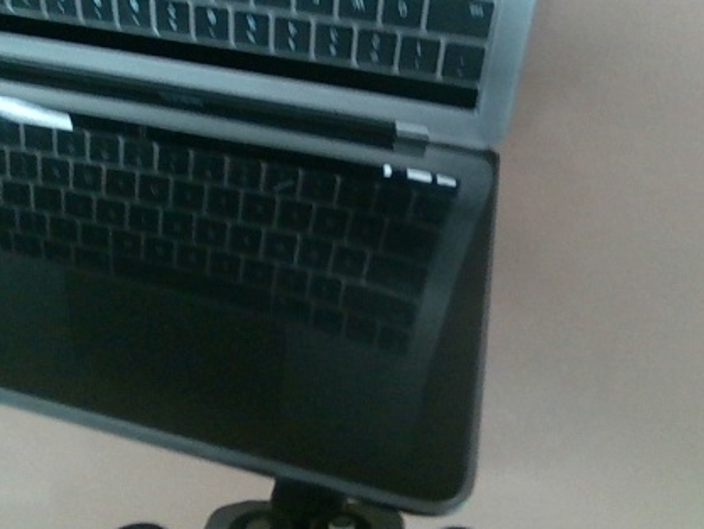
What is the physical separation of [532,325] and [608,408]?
0.069m

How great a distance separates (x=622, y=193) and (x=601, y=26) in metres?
0.076

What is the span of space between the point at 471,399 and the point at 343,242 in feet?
0.266

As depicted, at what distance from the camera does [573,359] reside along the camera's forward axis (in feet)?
1.144

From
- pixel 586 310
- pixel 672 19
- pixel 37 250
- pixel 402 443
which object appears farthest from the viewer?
pixel 586 310

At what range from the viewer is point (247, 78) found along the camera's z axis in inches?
11.71

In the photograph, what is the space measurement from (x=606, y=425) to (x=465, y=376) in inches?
9.82

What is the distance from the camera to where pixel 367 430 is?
14.0 cm

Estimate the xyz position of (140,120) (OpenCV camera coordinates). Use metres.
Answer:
(-0.094, -0.064, 0.290)

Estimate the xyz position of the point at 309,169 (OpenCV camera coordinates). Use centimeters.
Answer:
(-1.7, -3.8, 26.1)

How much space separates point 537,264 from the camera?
32.3 cm

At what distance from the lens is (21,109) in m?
0.286

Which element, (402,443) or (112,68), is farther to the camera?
(112,68)

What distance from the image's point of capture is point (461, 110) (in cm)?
28.2

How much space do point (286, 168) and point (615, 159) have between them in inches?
5.75

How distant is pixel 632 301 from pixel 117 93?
27.3 centimetres

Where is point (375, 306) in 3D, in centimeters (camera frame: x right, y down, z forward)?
(0.7, 1.2, 18.4)

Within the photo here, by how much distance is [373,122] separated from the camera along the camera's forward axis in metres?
0.294

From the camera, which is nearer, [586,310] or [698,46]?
[698,46]

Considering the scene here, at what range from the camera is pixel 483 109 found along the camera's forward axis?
0.279 metres

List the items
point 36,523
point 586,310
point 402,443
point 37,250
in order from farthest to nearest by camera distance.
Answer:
point 36,523 → point 586,310 → point 37,250 → point 402,443

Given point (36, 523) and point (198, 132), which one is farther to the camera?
point (36, 523)

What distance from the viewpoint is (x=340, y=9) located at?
0.887ft
